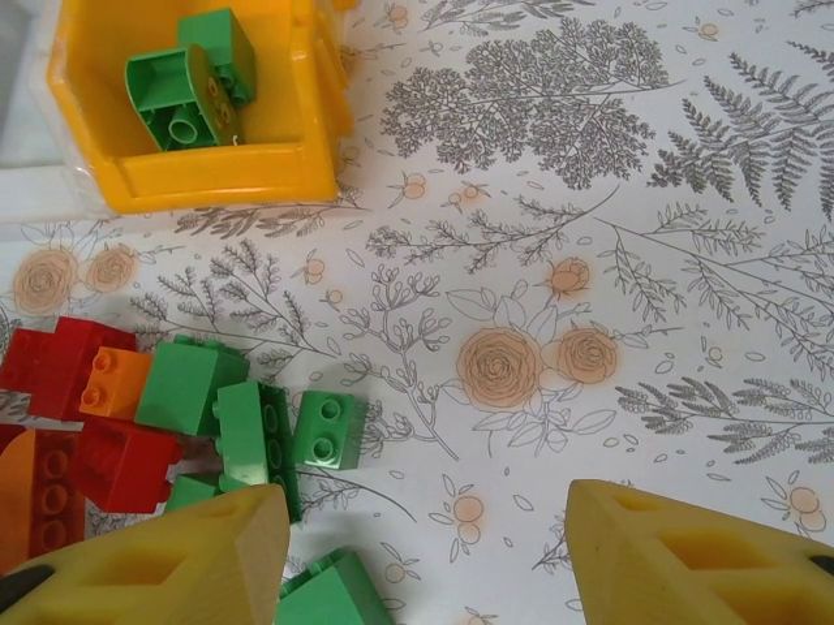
**Which sideways direction should the gripper take to line up with the stubby green plastic brick at pixel (331,417)?**
Left.

**With a reach of 0.22 m from the fingertips, would the gripper be unable to touch the small green hard-plastic brick at pixel (334,591) without moving the arm?**
No.

**To reach the stubby green plastic brick at pixel (331,417), which vertical direction in the picture must the small green hard-plastic brick at pixel (334,591) travel?**
Up.

